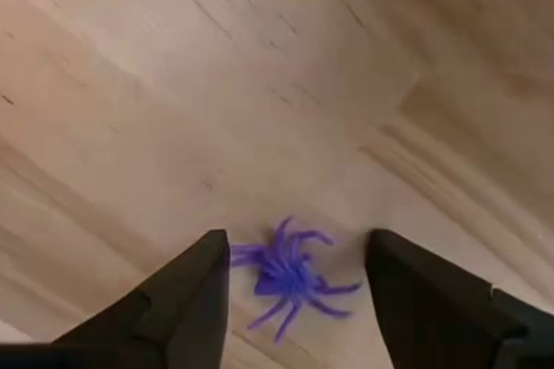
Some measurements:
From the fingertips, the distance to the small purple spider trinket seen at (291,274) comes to 0.008 m.
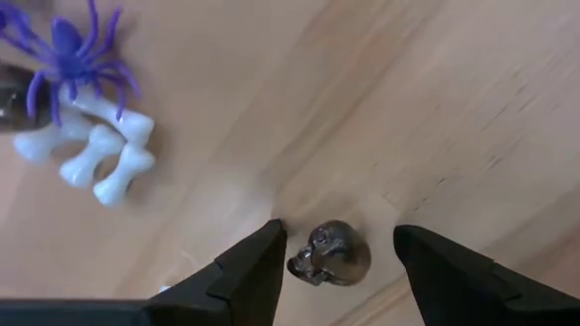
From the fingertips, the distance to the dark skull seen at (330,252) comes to 0.012 m.
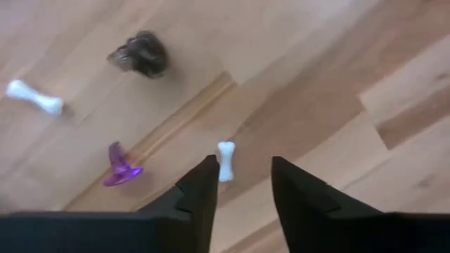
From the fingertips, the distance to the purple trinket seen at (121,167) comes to 0.078 m.
